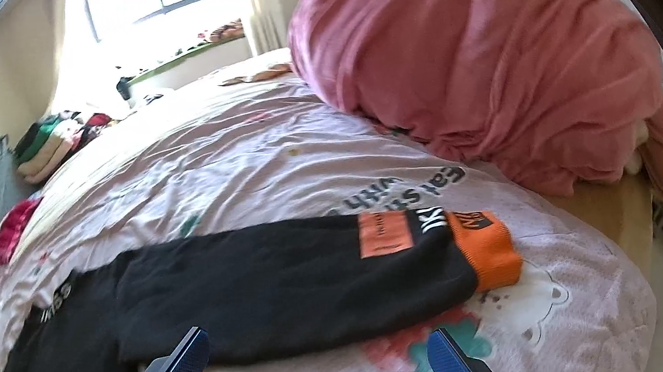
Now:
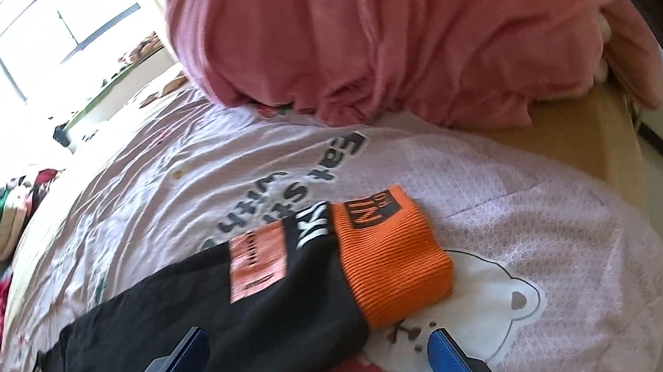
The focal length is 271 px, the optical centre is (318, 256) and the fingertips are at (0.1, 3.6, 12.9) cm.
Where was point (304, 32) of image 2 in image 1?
[442, 82]
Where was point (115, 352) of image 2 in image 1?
[211, 278]
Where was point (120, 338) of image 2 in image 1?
[221, 268]
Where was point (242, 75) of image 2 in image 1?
[379, 93]
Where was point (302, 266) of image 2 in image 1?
[429, 242]
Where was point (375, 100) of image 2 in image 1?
[479, 149]
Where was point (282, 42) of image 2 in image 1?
[424, 83]
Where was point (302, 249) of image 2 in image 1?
[427, 232]
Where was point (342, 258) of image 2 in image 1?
[457, 243]
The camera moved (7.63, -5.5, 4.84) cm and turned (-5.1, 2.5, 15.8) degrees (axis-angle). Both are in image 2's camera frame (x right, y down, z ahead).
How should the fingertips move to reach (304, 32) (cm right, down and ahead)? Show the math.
Same point in image 1: (442, 82)
Lens distortion: too large to triangulate
Depth ≈ 15.8 cm
Right of the camera ≈ -1.1 cm
Down from the camera ≈ -17.6 cm
Offset = (right, down, depth) − fingertips = (-1.1, -17.6, 15.8) − (0.1, 3.6, 12.9) = (-1.2, -21.2, 2.9) cm
Would the fingertips close on that exact spot? no
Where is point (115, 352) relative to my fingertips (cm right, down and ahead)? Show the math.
Same point in image 1: (211, 278)
Lens distortion: too large to triangulate
Depth ≈ 17.0 cm
Right of the camera ≈ -17.2 cm
Down from the camera ≈ 8.1 cm
Offset = (right, down, depth) − fingertips = (-17.2, 8.1, 17.0) − (0.1, 3.6, 12.9) = (-17.3, 4.5, 4.1) cm
Would the fingertips close on that exact spot? no
